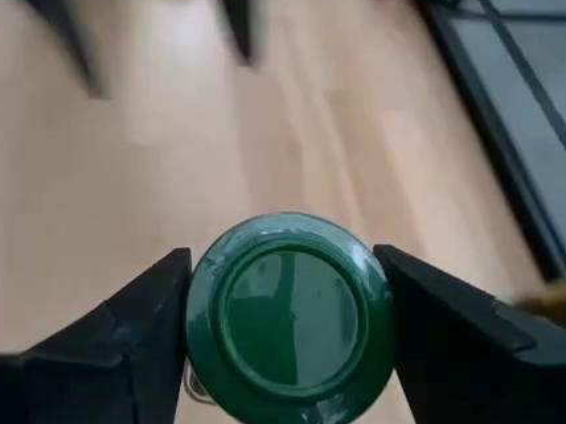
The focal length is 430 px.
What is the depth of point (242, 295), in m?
0.087
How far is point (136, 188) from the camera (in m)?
0.344
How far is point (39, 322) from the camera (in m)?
0.288
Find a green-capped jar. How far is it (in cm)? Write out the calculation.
Location: (287, 329)
Edges: (185, 323), (392, 323)
Size in the image = 392 - 185 = 207 px
Actual size ≈ 4.2 cm
Distance from the camera = focal length · actual size / size in the image = 430 · 4.2 / 207 = 8.7 cm
